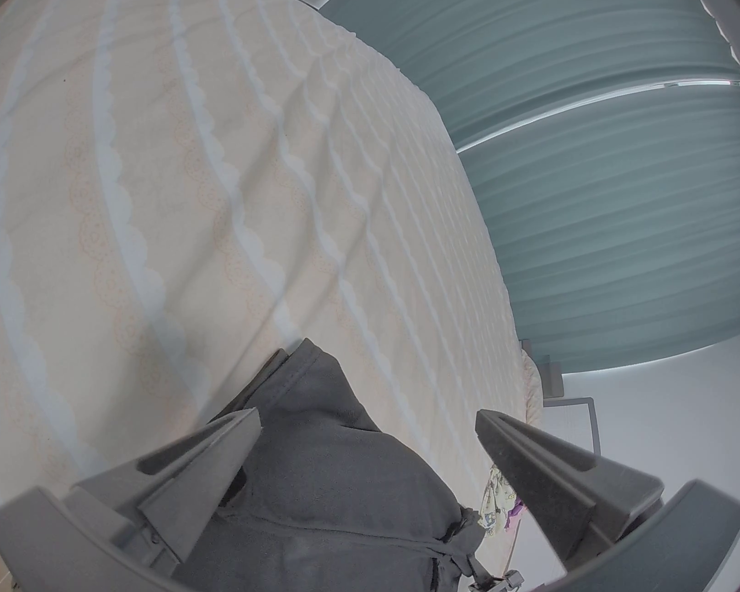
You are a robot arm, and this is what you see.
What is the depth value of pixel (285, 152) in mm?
approx. 198 mm

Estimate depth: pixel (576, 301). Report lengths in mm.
approx. 1287 mm

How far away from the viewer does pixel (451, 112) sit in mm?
approx. 1157 mm

